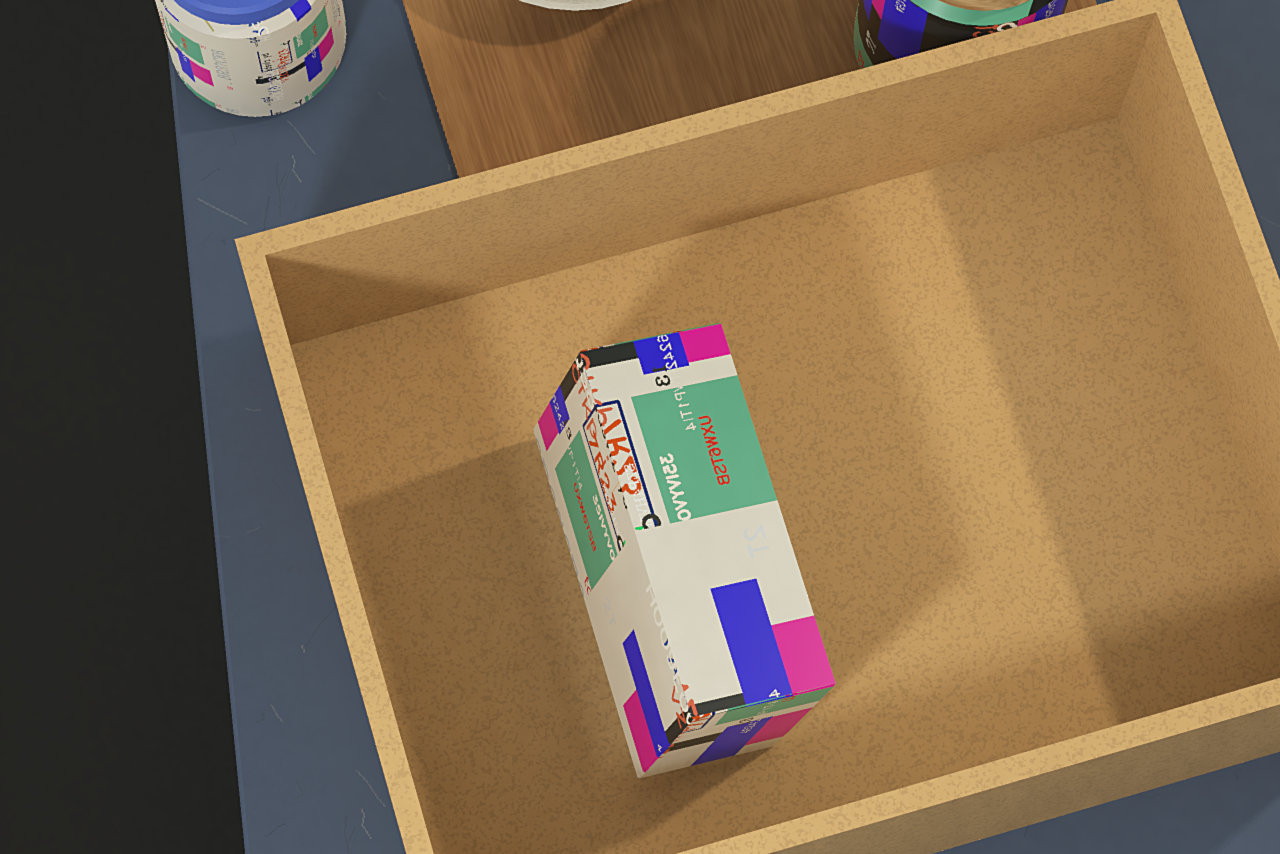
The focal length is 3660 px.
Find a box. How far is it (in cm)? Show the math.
Position in the image: (681, 550)
Opposite edges: (620, 343), (743, 752)
Size in the image = √((743 − 620)² + (752 − 343)²) = 427 px
Actual size ≈ 17.9 cm
Distance from the camera = focal length × actual size ÷ size in the image = 3660 × 17.9 ÷ 427 = 153.4 cm
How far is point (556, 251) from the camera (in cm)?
157.3
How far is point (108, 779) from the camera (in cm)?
222.3
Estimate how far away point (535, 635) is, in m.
1.550
